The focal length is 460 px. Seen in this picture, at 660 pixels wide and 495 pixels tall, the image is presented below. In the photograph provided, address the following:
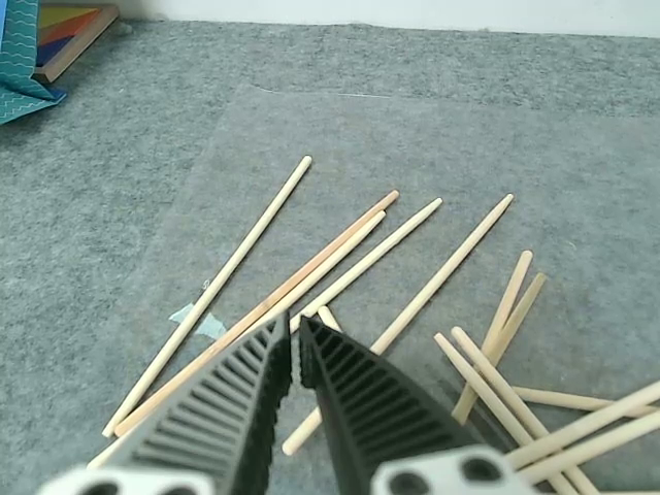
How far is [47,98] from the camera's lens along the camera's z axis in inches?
13.74

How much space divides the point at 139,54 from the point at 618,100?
1.224ft

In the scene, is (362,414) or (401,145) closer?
(362,414)

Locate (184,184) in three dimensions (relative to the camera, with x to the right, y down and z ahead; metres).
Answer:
(-0.092, -0.041, 0.297)

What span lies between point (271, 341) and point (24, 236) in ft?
0.769

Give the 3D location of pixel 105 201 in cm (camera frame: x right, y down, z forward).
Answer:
(-13.9, -2.9, 29.1)

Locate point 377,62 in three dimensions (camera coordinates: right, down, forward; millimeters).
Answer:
(39, -146, 368)

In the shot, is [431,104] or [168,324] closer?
[168,324]

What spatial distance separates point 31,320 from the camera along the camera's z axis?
0.241m

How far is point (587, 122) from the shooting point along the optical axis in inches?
12.18

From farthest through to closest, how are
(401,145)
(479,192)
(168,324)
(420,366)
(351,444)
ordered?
(401,145), (479,192), (168,324), (420,366), (351,444)

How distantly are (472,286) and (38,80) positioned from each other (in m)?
0.357

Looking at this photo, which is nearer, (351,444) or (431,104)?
(351,444)

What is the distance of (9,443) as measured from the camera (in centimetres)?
20.3

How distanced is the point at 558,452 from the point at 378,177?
173mm

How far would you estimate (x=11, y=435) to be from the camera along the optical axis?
206 millimetres

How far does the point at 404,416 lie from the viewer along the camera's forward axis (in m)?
0.088

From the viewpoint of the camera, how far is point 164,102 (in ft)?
1.155

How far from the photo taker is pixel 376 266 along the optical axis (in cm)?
24.9

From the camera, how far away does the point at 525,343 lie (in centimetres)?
21.8

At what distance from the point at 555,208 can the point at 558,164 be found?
38 mm

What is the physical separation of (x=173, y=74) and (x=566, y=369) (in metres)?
0.343

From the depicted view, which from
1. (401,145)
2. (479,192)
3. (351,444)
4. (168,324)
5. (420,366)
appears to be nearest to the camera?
(351,444)
